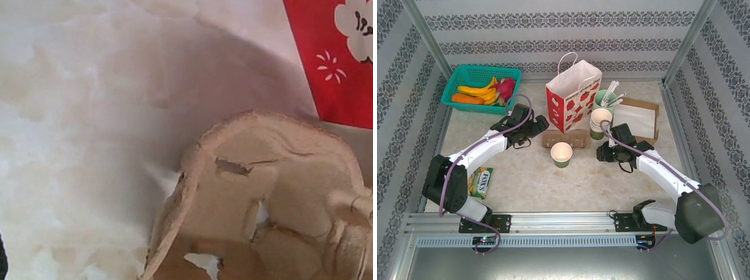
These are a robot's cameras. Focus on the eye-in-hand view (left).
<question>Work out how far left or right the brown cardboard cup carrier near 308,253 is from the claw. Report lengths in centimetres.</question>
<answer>right by 3.9 centimeters</answer>
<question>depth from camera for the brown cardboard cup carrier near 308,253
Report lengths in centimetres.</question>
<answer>22.3 centimeters</answer>
